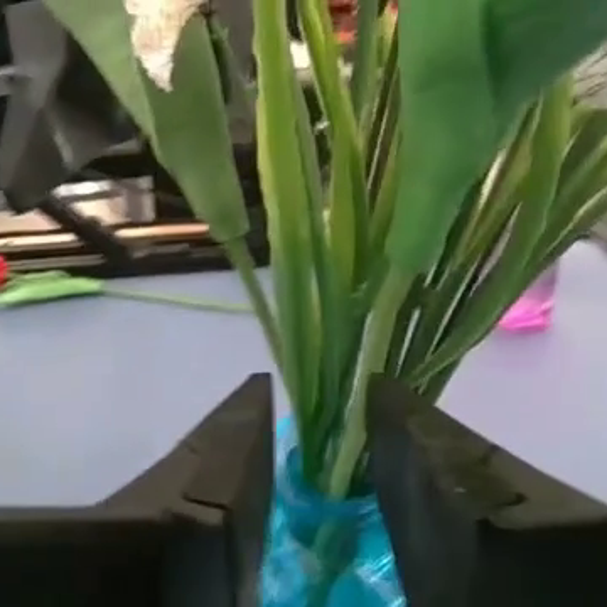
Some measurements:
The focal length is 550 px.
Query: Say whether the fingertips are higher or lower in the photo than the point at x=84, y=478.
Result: In the photo, the fingertips appear higher than the point at x=84, y=478.
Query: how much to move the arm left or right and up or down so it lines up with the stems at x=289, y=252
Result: 7 mm left and 28 mm up to line up with the stems at x=289, y=252.
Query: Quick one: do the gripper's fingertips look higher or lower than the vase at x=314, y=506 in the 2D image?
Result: The gripper's fingertips are higher in the 2D image.
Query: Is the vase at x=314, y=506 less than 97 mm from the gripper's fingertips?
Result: yes
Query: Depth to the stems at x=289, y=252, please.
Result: Maybe 105 mm.
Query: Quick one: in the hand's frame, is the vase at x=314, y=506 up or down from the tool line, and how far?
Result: The gripper's vertical error to the vase at x=314, y=506, expressed in its own frame, is 38 mm down.
